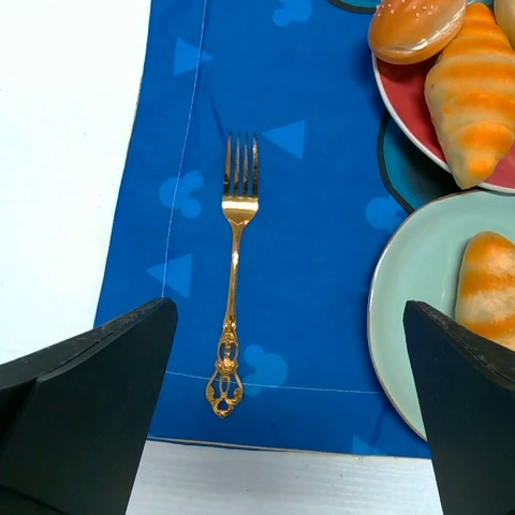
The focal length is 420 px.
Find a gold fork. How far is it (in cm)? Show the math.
Position in the image: (240, 199)
Edge pixels: (222, 417), (245, 133)
Span in the image = sqrt((245 - 222)**2 + (417 - 133)**2) = 285 px
Actual span ~ 21.2 cm
Distance = focal length * actual span / span in the image = 420 * 21.2 / 285 = 31.2 cm
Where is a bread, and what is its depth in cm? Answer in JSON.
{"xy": [481, 93], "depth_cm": 28.9}
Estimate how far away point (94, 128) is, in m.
0.32
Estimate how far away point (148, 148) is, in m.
0.32
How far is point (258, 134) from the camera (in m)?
0.33
